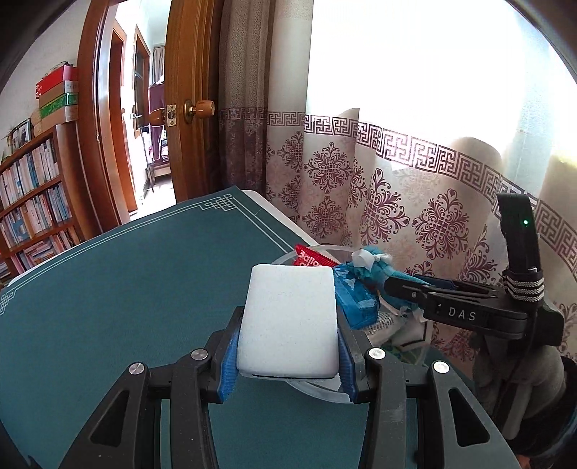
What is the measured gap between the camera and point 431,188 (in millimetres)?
308

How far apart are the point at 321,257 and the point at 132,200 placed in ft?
8.28

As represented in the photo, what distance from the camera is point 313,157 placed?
0.54 metres

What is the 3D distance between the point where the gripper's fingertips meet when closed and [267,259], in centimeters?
22.8

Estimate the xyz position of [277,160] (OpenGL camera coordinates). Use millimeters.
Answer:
(-45, 319, -709)

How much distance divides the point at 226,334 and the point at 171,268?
280 mm

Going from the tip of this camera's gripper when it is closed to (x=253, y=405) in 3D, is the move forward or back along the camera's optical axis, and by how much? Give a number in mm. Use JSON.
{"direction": "forward", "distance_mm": 54}

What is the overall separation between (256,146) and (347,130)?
381 mm

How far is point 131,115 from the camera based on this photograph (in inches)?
66.29

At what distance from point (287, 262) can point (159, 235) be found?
0.875ft

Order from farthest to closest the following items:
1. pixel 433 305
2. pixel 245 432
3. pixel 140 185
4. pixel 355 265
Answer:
1. pixel 140 185
2. pixel 355 265
3. pixel 245 432
4. pixel 433 305

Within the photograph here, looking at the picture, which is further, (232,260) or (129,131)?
(129,131)

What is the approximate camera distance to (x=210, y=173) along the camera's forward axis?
778 millimetres

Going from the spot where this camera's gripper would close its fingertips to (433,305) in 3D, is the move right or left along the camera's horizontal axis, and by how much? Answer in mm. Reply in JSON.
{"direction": "right", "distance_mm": 104}

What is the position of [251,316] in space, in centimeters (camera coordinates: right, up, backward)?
(-1.8, -3.0, -10.1)

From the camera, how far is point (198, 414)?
48 millimetres

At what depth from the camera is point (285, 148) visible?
68.4cm

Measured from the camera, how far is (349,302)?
214 millimetres

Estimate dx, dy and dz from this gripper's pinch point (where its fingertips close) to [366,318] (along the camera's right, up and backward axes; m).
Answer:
(0.076, -0.030, -0.076)

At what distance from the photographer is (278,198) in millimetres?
797

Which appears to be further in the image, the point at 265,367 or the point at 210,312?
the point at 210,312

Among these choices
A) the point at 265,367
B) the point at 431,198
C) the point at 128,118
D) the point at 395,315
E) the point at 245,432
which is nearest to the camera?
the point at 265,367

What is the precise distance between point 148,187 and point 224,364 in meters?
3.28

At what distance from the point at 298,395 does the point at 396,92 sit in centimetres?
46.2

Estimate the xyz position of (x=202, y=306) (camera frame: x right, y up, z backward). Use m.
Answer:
(-0.117, -0.070, -0.273)

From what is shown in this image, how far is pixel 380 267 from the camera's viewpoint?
0.796 ft

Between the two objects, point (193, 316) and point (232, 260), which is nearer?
point (193, 316)
